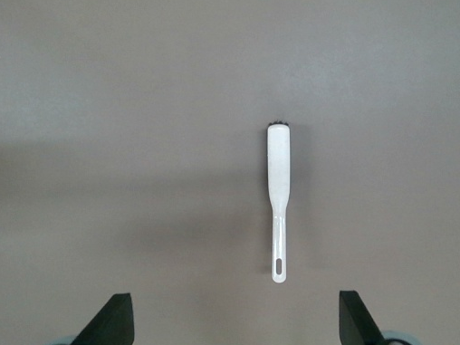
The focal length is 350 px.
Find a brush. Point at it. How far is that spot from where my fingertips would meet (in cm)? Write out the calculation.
Where the fingertips would meet: pixel (236, 298), depth ≈ 16.4 cm
Brush: pixel (279, 196), depth ≈ 62.2 cm
Forward = object depth - fingertip depth = 62.2 - 16.4 = 45.8 cm
Right of the fingertips ≈ 4.6 cm
Down from the fingertips ≈ -1.3 cm
Distance = √(forward² + right² + down²) = √(45.8² + 4.6² + (-1.3)²) = 46.0 cm
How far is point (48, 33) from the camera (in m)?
0.65
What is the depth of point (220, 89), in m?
0.65
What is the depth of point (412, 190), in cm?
65.4
